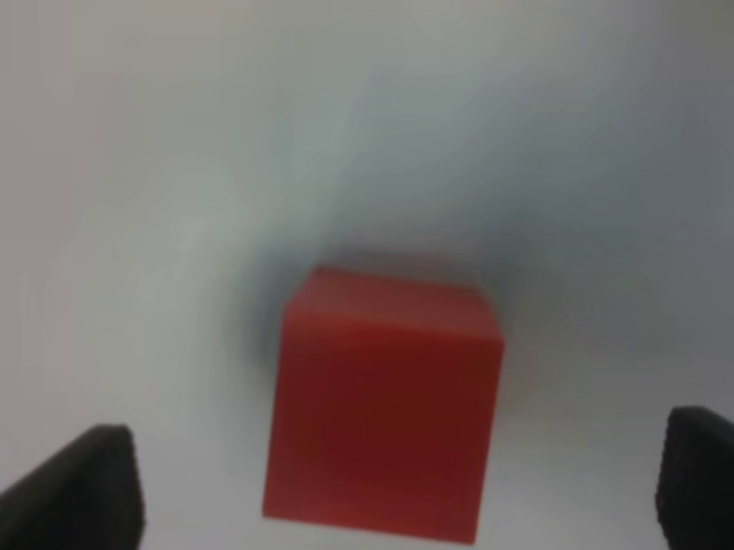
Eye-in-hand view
What's the distance from my viewpoint to the spot at [591, 461]?
Answer:
About 166 mm.
Please verify whether the lens is less than 80 mm from the spot at [161, 469]. Answer yes or no.
Answer:
No.
What's the camera depth reading for the spot at [82, 360]?
Answer:
About 167 mm.
please estimate depth for the spot at [333, 206]
Answer:
About 159 mm.
If you stretched a string from the spot at [82, 360] straight to the spot at [638, 511], how long would it be?
Answer:
About 137 mm.
is the spot at [185, 17] closer than 200 mm to the camera
Answer yes or no.
Answer:
Yes.
